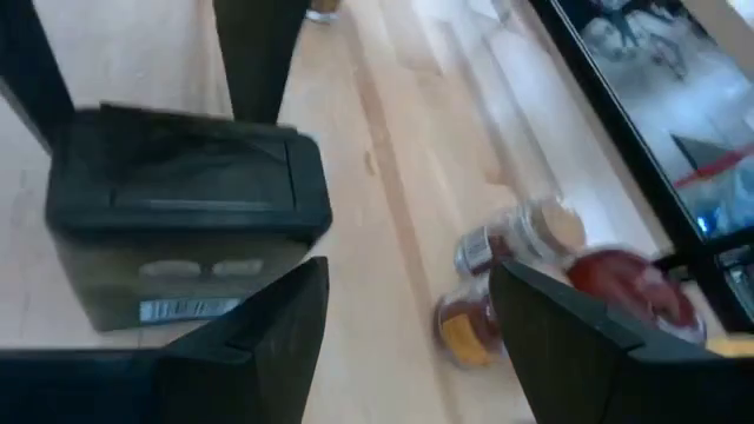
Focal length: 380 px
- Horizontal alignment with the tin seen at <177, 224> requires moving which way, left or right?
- Left, judging by the image.
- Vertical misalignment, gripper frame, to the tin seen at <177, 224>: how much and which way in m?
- Target offset 0.026 m up.
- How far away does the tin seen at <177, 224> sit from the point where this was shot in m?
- It's 0.077 m away.
